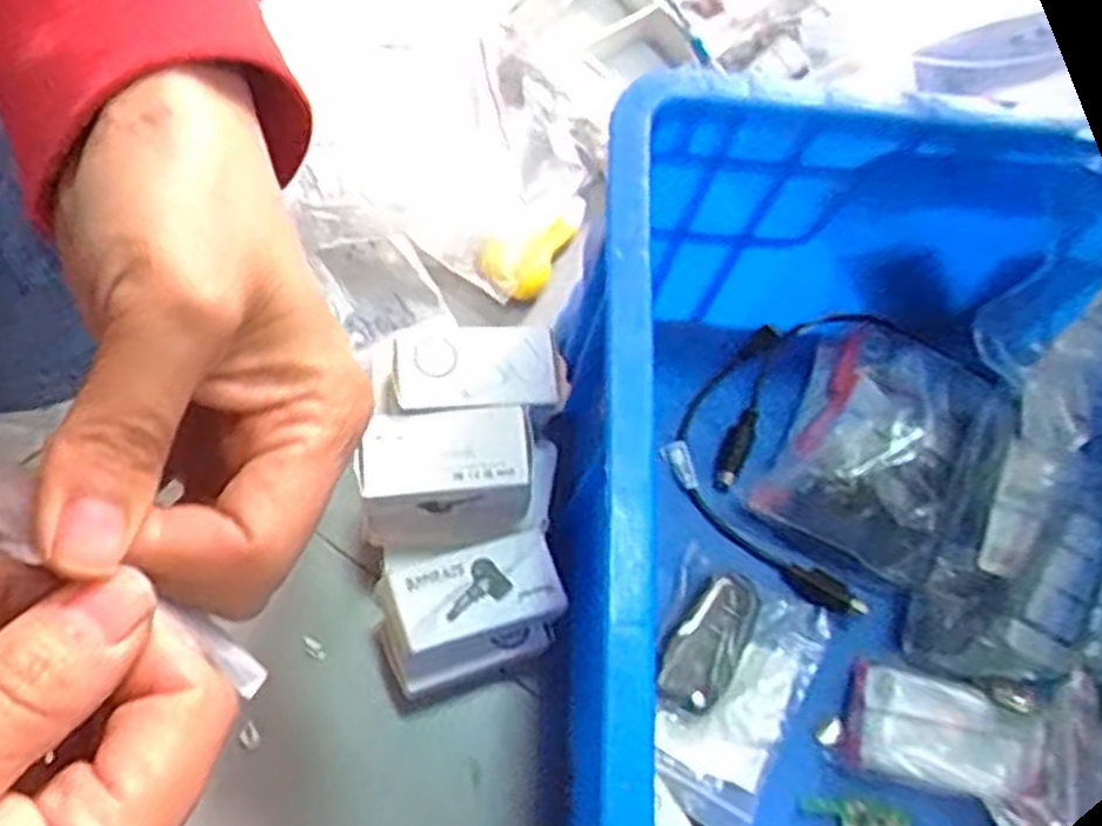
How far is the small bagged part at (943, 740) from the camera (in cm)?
40.1
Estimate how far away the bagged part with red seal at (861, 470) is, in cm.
43.3
